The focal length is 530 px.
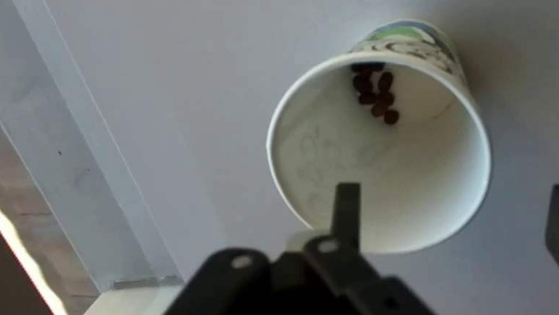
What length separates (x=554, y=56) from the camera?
0.864 feet

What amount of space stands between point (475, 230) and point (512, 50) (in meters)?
0.118

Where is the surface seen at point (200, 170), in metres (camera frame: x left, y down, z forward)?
(0.053, 0.009, 0.376)

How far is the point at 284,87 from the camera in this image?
32.6 cm

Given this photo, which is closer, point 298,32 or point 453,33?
point 453,33

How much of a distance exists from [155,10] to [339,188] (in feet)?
0.722

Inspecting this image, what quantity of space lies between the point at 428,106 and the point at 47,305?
365mm

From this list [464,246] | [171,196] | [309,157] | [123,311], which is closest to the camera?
[309,157]

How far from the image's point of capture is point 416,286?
1.180ft

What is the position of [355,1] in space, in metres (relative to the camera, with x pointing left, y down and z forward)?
(-0.041, -0.084, 0.287)

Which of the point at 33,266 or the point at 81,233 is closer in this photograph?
the point at 81,233

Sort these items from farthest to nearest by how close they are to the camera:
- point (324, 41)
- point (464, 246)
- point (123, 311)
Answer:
point (123, 311) > point (464, 246) > point (324, 41)

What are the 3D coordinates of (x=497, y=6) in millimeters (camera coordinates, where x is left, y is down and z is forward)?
(-111, -78, 262)

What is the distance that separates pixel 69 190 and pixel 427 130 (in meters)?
0.786

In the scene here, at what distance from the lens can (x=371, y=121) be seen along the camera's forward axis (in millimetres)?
302

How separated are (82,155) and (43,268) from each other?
91.4cm

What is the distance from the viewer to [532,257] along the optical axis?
0.320m

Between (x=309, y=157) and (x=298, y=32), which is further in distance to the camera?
(x=298, y=32)

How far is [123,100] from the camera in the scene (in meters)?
0.370

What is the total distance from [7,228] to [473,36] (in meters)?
1.631

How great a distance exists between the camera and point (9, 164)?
1.504 metres

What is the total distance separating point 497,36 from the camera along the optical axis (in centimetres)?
26.9

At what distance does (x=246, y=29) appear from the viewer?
0.317 metres
